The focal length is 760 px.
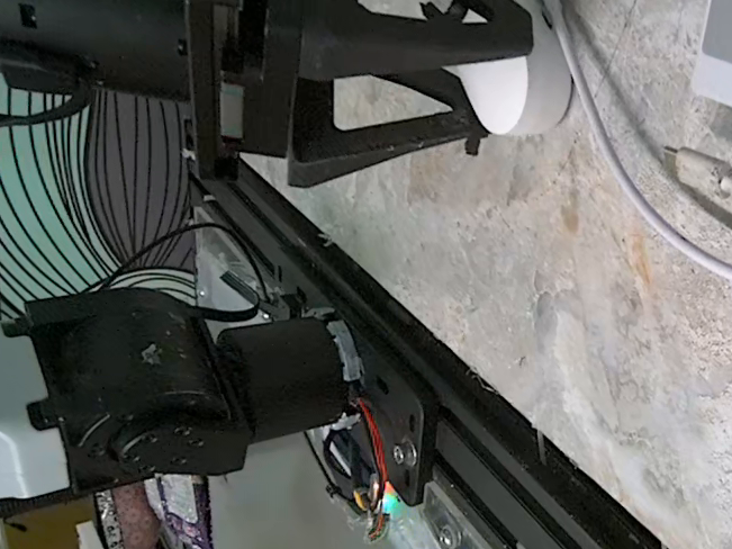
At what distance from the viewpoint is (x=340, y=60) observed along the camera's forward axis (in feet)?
0.839

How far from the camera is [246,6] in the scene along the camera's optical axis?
254 mm

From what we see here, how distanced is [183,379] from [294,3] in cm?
23.5

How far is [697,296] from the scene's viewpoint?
242 mm

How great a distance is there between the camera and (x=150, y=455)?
42.1 centimetres

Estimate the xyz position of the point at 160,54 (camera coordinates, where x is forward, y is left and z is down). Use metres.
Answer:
(0.272, 0.054, -0.059)

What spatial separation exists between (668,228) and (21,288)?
2.056ft

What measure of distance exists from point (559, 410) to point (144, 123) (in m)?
0.504

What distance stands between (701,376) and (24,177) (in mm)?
600

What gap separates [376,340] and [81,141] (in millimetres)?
360

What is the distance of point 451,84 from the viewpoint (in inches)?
12.51

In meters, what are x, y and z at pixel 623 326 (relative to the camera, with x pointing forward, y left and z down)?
(0.278, -0.095, 0.017)

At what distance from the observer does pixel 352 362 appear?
1.534 feet

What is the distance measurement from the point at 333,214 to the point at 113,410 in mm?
159

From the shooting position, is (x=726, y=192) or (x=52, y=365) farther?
(x=52, y=365)

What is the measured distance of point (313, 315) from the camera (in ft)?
1.627

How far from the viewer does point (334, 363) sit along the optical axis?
47.0 cm

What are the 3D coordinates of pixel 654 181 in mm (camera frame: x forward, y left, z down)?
(255, -98, -32)

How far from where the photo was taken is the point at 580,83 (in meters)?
0.274
